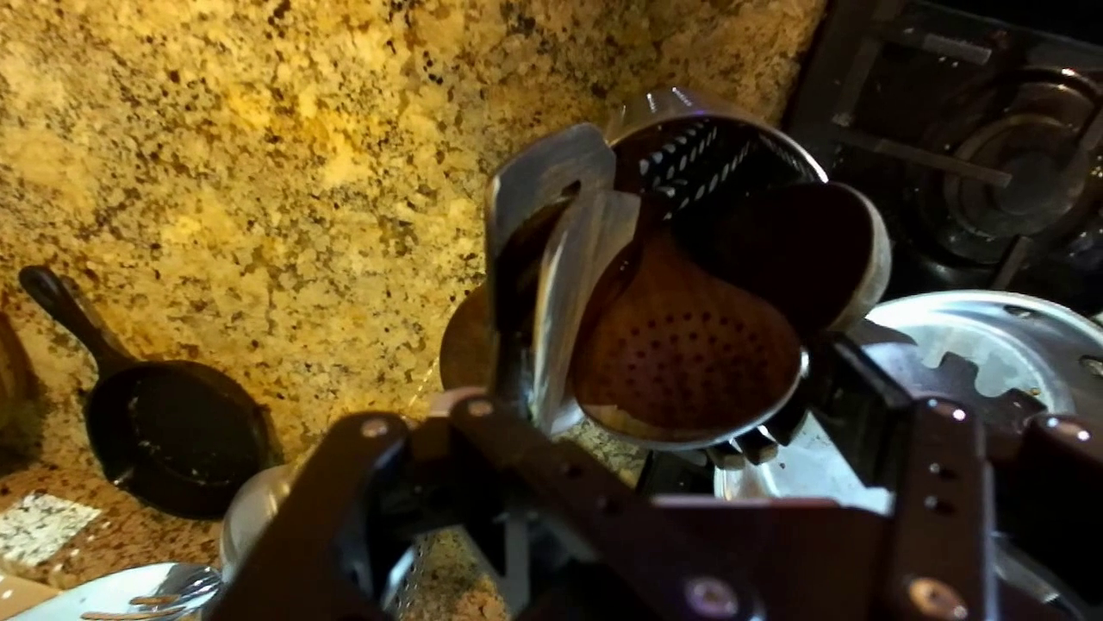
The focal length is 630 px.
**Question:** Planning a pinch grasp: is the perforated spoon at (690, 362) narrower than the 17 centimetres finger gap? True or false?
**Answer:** true

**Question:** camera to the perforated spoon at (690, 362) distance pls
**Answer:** I'd estimate 23.3 centimetres.

